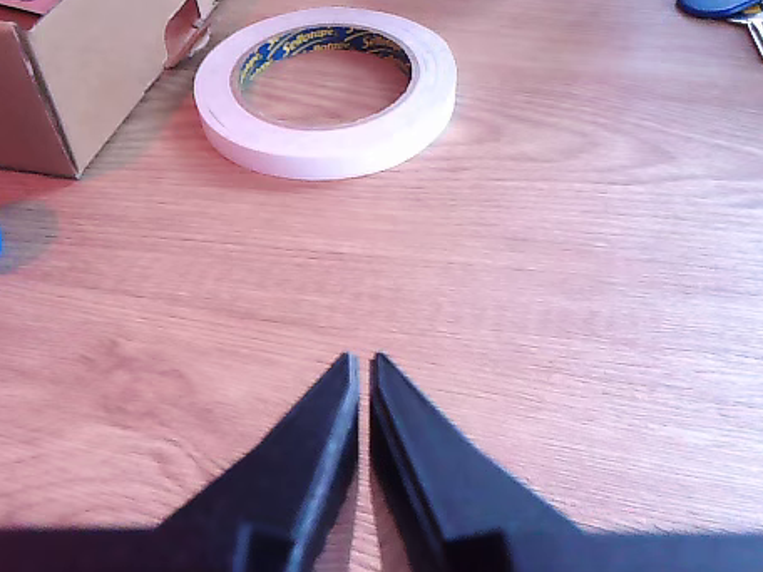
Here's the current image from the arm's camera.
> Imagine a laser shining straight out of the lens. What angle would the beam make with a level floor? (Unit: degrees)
~49 degrees
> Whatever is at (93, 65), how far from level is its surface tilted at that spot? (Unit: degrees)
~89 degrees
